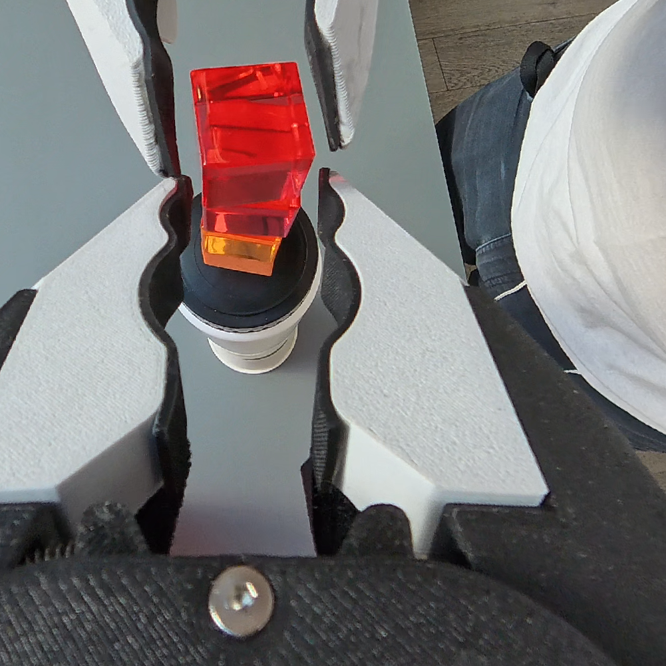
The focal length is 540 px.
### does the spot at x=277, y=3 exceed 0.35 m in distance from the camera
Yes

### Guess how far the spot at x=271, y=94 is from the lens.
Approximately 0.111 m

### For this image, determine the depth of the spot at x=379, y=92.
Approximately 0.564 m

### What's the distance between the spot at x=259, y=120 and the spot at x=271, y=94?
Approximately 0.008 m

